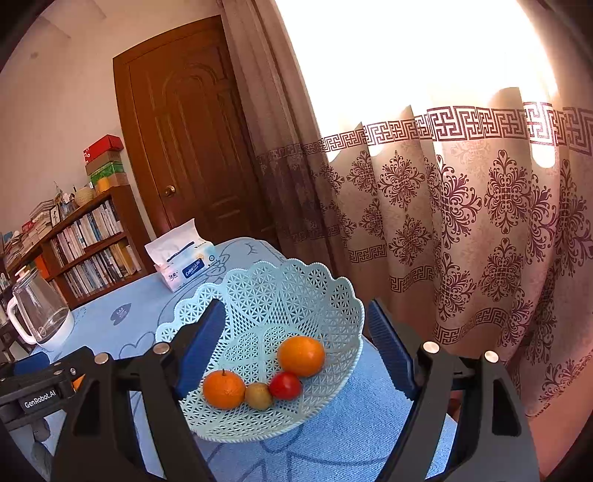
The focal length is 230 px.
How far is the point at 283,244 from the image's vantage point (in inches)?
48.46

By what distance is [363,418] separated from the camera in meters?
0.13

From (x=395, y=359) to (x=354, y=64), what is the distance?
670mm

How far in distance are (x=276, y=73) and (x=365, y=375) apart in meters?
1.09

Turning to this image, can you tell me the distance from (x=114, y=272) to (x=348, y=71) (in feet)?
5.16

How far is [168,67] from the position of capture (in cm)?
95.8

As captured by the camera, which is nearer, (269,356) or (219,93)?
(269,356)

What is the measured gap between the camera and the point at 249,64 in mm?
806

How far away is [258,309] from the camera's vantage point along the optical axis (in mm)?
273

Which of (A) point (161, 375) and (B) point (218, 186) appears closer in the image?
(A) point (161, 375)

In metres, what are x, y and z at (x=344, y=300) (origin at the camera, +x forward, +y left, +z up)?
(0.206, -0.047, -0.054)

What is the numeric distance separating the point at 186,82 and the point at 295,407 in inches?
62.61

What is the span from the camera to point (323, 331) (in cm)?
21.7

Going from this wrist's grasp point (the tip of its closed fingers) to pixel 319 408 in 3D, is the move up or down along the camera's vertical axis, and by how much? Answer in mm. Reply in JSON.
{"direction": "down", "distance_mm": 61}

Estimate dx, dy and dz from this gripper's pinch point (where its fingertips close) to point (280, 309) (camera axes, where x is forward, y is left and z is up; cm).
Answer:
(13.9, 1.9, -4.4)

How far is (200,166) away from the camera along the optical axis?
1248 millimetres

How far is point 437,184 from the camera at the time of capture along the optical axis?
14.60 inches

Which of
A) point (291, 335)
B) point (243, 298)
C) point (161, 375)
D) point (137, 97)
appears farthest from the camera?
point (137, 97)

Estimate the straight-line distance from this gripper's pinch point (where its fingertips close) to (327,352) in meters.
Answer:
0.10

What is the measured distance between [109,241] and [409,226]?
57.27 inches

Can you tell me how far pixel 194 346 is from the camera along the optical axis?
0.07 metres

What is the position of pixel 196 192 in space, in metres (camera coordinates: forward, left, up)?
(1.287, 0.601, 0.310)

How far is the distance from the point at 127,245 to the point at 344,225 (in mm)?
1187

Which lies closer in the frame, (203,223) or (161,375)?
(161,375)

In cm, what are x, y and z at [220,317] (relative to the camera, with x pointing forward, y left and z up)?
(10.8, 3.8, -3.8)

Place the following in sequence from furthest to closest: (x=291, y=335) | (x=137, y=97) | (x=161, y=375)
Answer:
1. (x=137, y=97)
2. (x=291, y=335)
3. (x=161, y=375)

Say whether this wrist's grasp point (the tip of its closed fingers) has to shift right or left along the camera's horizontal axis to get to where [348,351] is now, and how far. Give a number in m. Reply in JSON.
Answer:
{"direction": "right", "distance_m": 0.041}
